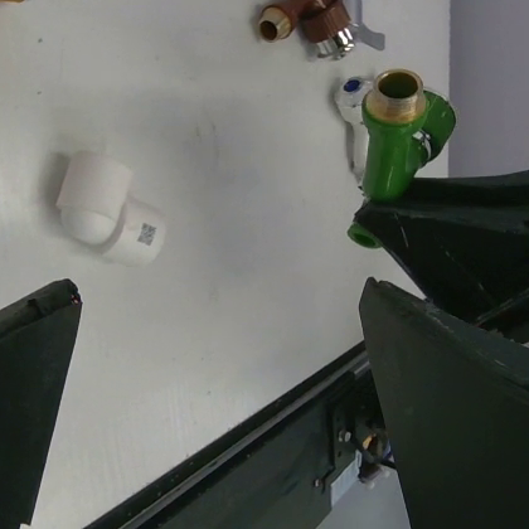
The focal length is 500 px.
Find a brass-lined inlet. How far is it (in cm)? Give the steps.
Position in the image: (396, 100)
Opposite edges: (367, 96), (425, 96)
Span in the image = 425 − 367 = 58 px
Real span ≈ 2.3 cm
Distance = focal length × real span / span in the image = 500 × 2.3 / 58 = 19.8 cm
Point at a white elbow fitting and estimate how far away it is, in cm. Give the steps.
Position in the image: (122, 227)
Opposite edges: (64, 186), (164, 236)
Span in the image = √((164 − 64)² + (236 − 186)²) = 112 px
Real span ≈ 5.9 cm
Distance = focal length × real span / span in the image = 500 × 5.9 / 112 = 26.3 cm
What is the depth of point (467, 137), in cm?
73.3
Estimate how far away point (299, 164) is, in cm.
43.2
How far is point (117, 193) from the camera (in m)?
0.258
